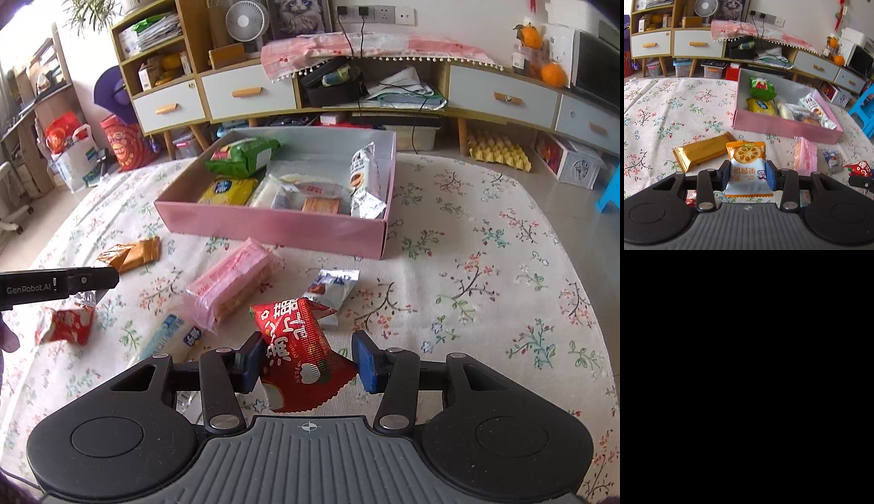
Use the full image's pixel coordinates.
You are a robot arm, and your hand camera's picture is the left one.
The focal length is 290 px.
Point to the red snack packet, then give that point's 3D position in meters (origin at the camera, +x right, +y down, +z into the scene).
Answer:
(300, 351), at (-0.004, 0.035, 0.117)

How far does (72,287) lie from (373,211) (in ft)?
0.82

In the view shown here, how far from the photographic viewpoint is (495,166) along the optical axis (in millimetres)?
923

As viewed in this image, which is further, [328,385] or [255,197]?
[255,197]

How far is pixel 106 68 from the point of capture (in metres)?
1.04

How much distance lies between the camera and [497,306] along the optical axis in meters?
0.21

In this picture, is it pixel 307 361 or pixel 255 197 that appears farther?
pixel 255 197

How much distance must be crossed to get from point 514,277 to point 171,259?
348mm

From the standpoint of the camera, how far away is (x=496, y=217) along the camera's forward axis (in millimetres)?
278

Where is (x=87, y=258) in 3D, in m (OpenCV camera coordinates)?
(-0.311, -0.012, 0.315)

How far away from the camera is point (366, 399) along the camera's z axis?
0.577 feet

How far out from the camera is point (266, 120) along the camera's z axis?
106.2cm

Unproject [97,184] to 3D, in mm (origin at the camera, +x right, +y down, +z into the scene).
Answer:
(-1280, -500, 1330)

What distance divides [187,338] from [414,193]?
0.28 meters

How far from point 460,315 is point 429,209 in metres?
0.14

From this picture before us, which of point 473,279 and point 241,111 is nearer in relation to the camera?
point 473,279

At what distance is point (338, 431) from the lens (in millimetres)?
55

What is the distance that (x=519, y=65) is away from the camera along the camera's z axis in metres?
0.63
